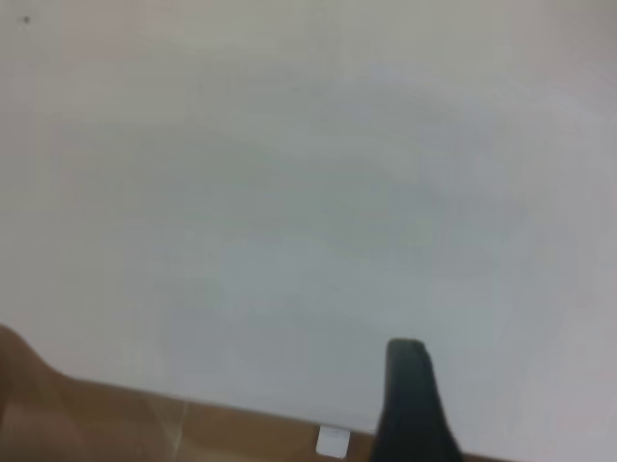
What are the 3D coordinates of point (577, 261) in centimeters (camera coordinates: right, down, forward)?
(20.6, 1.9, 44.3)

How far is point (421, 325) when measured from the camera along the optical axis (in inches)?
16.46

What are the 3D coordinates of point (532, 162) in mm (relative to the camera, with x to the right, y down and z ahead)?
(182, -59, 469)

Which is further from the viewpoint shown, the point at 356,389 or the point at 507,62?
the point at 507,62

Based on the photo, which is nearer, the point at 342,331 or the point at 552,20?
the point at 342,331

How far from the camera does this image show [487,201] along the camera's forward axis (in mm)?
455

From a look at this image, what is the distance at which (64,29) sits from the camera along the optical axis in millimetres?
481

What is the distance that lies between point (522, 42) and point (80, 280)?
40.7 cm

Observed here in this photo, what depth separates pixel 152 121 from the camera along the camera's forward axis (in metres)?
0.46

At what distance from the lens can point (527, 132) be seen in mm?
478

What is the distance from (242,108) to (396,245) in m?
0.16

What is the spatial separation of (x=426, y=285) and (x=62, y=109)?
1.010 feet

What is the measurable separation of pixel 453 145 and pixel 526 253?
0.10 m

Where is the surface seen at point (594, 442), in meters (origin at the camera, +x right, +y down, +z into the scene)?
(0.197, 0.140, 0.401)

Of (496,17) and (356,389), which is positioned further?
(496,17)

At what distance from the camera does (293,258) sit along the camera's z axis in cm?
42.8

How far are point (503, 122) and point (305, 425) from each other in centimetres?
28.6

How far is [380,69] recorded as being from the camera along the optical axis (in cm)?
49.0

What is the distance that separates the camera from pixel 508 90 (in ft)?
1.61

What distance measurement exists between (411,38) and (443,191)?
0.14 meters

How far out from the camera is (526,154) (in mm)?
471
